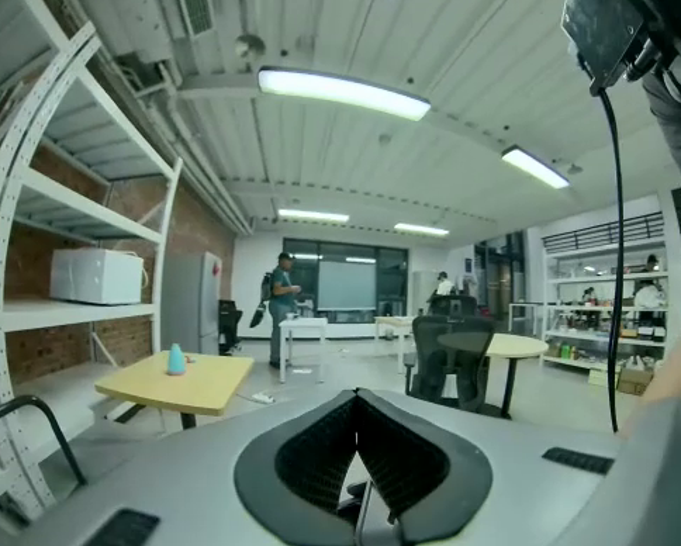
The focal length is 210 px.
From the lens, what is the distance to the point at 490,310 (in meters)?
5.543

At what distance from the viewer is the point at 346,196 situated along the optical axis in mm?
3706

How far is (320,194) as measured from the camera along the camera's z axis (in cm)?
360.4

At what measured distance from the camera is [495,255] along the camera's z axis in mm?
5564

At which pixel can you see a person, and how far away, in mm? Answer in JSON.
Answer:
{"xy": [282, 291], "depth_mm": 3053}

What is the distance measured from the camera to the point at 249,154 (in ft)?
8.485

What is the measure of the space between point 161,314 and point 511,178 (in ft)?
16.240

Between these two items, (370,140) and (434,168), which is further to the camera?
(434,168)

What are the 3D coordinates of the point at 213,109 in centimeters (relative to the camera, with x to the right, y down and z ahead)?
(-133.4, -172.3, 173.8)

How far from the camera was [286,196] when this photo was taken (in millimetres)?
3496

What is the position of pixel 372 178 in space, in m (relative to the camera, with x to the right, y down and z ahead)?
(0.490, -1.511, 3.187)

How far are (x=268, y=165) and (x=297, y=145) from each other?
2.161ft

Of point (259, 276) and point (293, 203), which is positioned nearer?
point (293, 203)

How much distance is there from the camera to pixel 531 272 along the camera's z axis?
558.6 cm

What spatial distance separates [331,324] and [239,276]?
8.479 ft

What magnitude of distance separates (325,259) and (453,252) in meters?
3.731

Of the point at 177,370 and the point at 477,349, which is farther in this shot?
the point at 477,349

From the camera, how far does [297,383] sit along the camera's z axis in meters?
2.538
